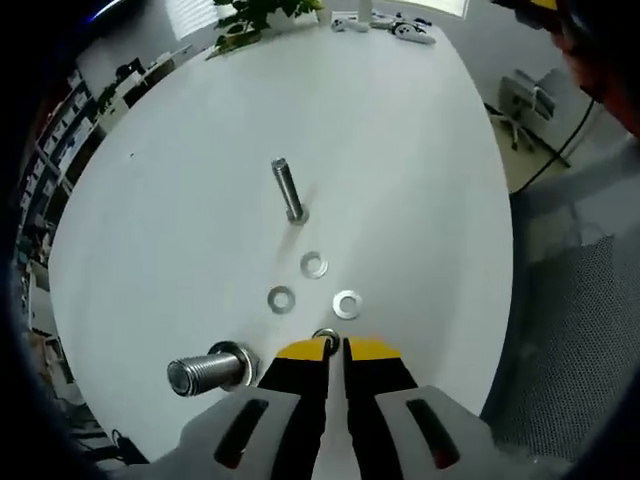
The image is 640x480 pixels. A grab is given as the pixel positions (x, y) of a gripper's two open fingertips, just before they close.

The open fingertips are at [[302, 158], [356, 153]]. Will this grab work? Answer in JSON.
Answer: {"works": false, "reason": "misses"}

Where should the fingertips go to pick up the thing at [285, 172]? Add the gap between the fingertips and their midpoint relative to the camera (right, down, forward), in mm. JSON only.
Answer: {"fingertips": [[288, 224], [291, 168]], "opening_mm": 47, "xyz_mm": [-30, -34, 137]}

